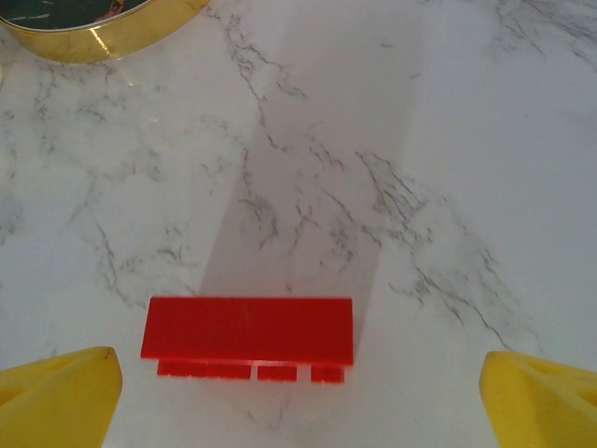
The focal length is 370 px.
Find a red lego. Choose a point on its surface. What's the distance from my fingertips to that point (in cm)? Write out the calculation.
Where the fingertips would meet: pixel (300, 368), depth ≈ 9.3 cm
Red lego: pixel (200, 336), depth ≈ 10.9 cm
Forward = object depth − fingertip depth = 10.9 − 9.3 = 1.6 cm
Right of the fingertips ≈ -3.0 cm
Down from the fingertips ≈ -0.3 cm
Distance = √(forward² + right² + down²) = √(1.6² + (-3.0)² + (-0.3)²) = 3.4 cm
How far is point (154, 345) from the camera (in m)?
0.110
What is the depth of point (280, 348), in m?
0.104
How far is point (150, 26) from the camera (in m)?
0.205
